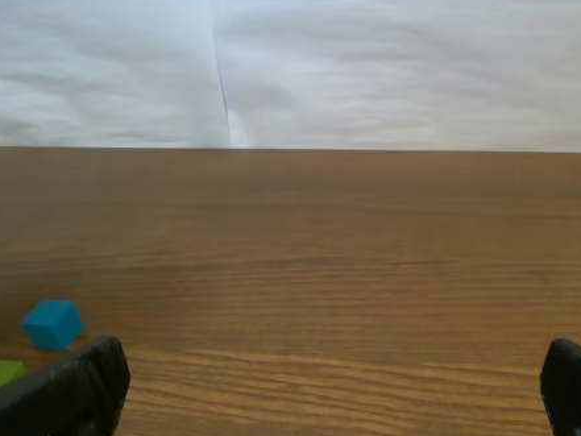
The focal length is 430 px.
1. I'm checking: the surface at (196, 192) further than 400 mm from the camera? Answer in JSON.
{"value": true}
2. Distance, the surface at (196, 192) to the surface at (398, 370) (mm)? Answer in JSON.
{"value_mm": 347}
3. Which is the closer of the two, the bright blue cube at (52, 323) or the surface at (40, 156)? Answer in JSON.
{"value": "bright blue cube at (52, 323)"}
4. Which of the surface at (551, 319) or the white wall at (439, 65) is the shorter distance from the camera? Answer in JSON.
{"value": "surface at (551, 319)"}
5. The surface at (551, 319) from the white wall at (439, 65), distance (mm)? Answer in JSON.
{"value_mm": 357}
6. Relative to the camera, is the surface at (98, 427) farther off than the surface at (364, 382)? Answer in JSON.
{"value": false}
